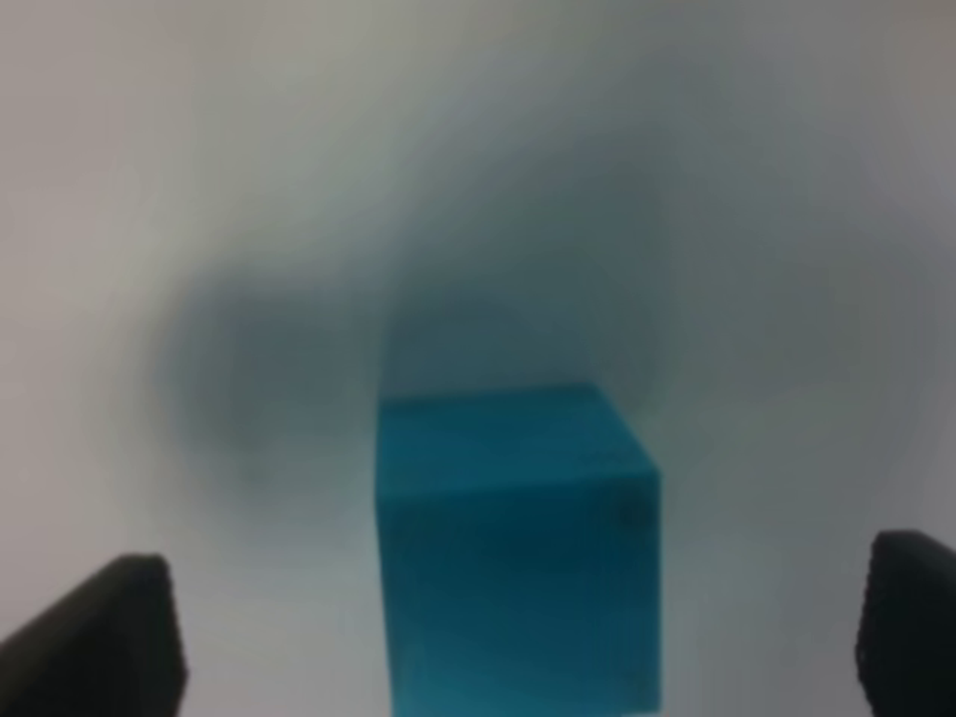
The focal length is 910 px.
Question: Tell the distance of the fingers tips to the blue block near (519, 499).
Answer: 0.5 inches

